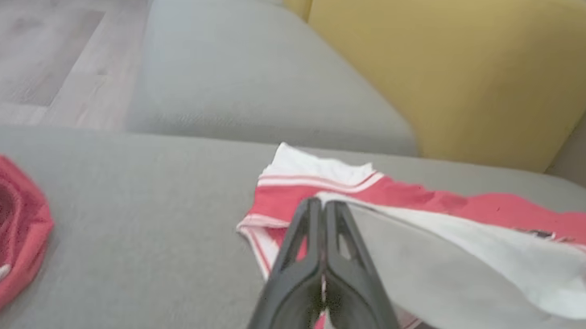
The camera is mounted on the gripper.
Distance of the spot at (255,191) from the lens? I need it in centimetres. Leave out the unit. 43.1
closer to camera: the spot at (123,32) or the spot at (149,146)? spot at (149,146)
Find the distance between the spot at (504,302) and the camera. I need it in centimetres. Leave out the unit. 13.3
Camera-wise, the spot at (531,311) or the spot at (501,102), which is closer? spot at (531,311)
